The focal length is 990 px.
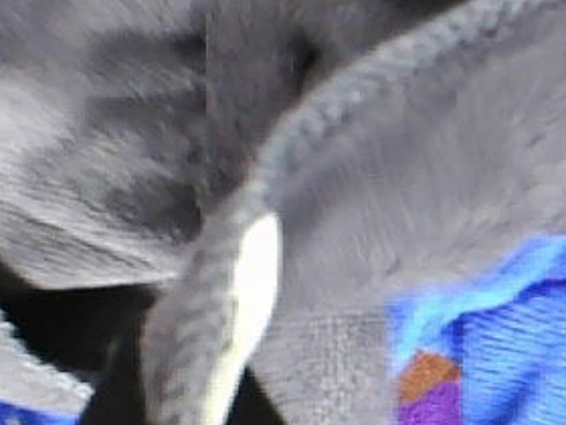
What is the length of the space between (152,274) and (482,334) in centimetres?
6.1

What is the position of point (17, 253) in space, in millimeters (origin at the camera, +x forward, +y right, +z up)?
(193, -52, -8)

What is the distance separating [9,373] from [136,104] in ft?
0.20

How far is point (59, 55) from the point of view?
17.1 centimetres

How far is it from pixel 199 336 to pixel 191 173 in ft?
0.26

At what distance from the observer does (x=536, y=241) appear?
0.529 ft

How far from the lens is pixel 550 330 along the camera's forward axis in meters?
0.18

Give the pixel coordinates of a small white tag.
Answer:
(239, 312)

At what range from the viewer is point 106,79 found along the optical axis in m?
0.17

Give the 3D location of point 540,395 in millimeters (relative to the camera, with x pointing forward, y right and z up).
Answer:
(189, 46, -32)

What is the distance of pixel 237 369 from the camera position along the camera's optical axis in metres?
0.11

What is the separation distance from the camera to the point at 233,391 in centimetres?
10.2

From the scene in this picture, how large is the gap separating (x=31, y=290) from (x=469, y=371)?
86mm

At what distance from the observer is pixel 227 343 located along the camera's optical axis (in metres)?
0.11

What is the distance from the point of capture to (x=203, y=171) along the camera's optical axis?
0.18m
